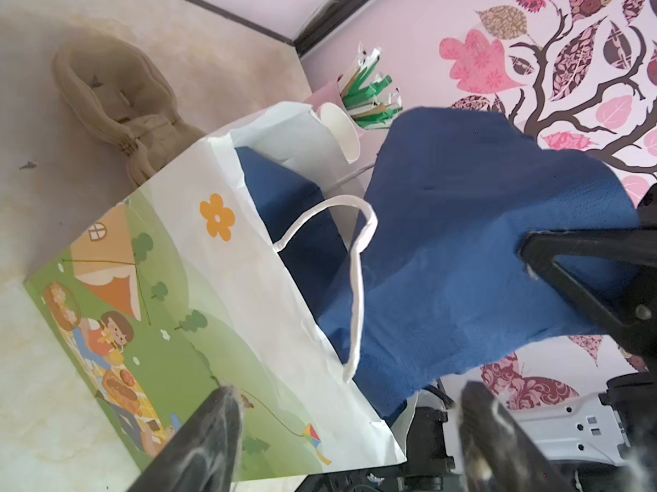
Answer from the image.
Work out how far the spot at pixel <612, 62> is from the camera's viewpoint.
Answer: 0.578 m.
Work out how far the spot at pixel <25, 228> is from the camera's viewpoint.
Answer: 0.348 m.
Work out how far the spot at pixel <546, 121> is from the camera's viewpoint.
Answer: 0.648 m.
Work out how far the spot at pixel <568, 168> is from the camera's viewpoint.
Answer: 0.186 m.
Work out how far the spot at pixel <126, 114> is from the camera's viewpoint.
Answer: 0.426 m.
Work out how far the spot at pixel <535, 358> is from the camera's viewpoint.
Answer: 0.741 m.
